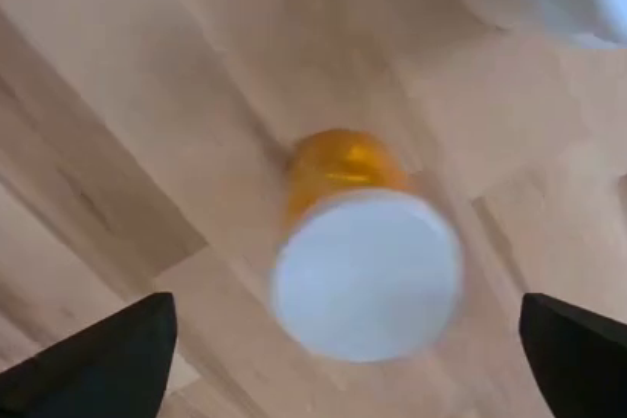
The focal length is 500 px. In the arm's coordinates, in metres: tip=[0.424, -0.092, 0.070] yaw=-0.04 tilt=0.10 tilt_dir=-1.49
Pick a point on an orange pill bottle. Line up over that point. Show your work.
Orange pill bottle: at (363, 249)
Where the gripper would land: (350, 287)
Offset right in the image ~ 0.003 m
Offset up in the image ~ 0.010 m
Image right, in the arm's axes = (cos(yaw), sin(yaw)) = (cos(-0.04), sin(-0.04)) = (0.999, -0.040)
Image up, in the arm's axes = (-sin(yaw), cos(yaw)) = (0.040, 0.999)
Move = offset right * image right + offset up * image up = 0.003 * (0.999, -0.040) + 0.010 * (0.040, 0.999) = (0.003, 0.010) m
Goal = tip + move = (0.424, -0.092) + (0.003, 0.010) = (0.427, -0.082) m
Distance to move = sqrt(0.003**2 + 0.010**2) = 0.010 m
Lined up already (within 0.02 m)? 0.010 < 0.02, so yes
